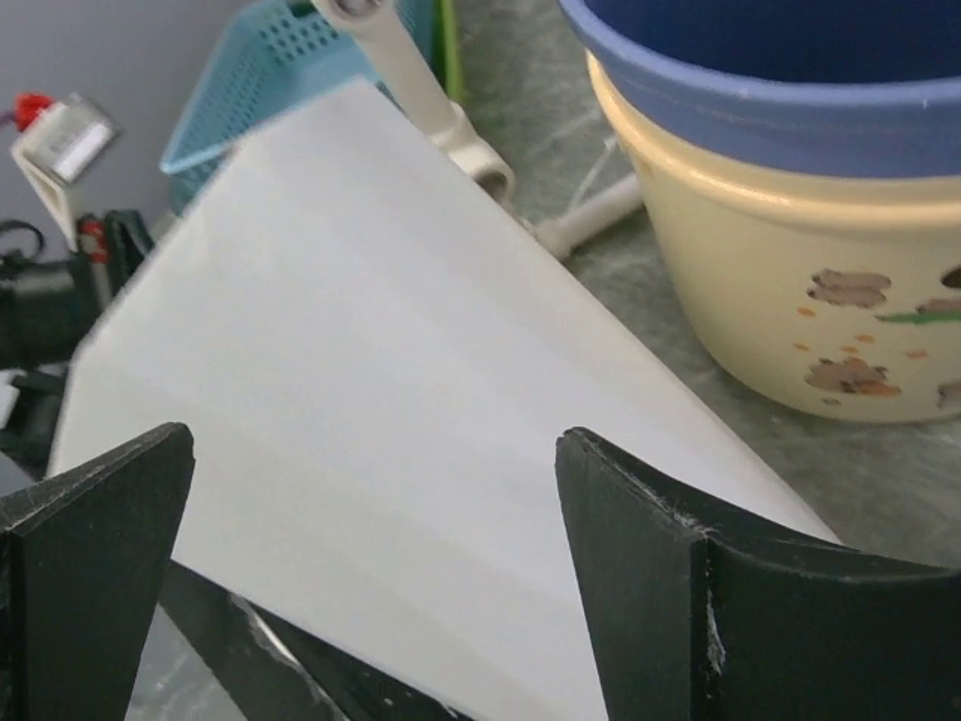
Q: What's the z-distance of the blue-rimmed tan bucket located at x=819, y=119 from the camera? (in millimetres) No need to be exact.
A: By my estimate, the blue-rimmed tan bucket is 166 mm from the camera.
Q: What's the z-distance of the container located at x=849, y=277 from the camera? (in millimetres) No need to be exact.
A: By my estimate, the container located at x=849, y=277 is 234 mm from the camera.
Q: Where does the blue-rimmed tan bucket sit laterally compared with the fingertips? (in millimetres) No need to be exact.
A: Measured left/right from the fingertips, the blue-rimmed tan bucket sits 114 mm to the right.
